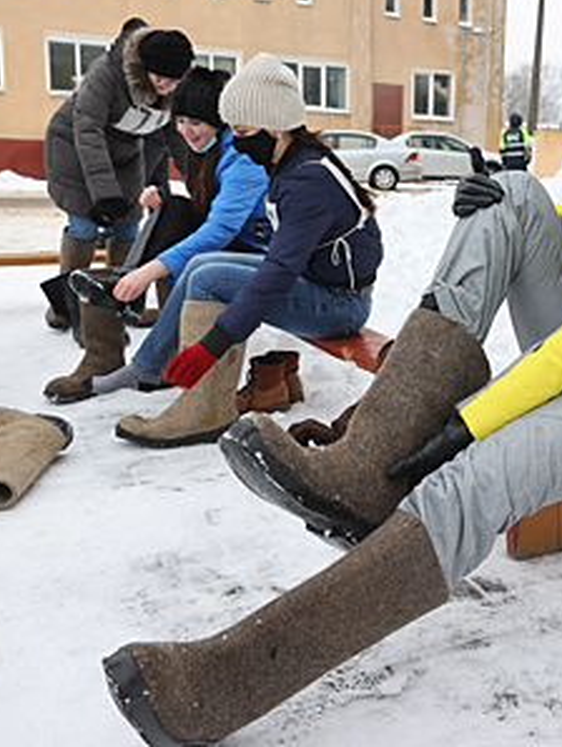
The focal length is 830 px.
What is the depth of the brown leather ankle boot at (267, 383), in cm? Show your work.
Edge pixels: (266, 353), (265, 412)
Real span ≈ 22.9 cm
Span in the image = √((266 − 265)² + (412 − 353)²) = 59 px
Distance = focal length × real span ÷ span in the image = 830 × 22.9 ÷ 59 = 322.2 cm
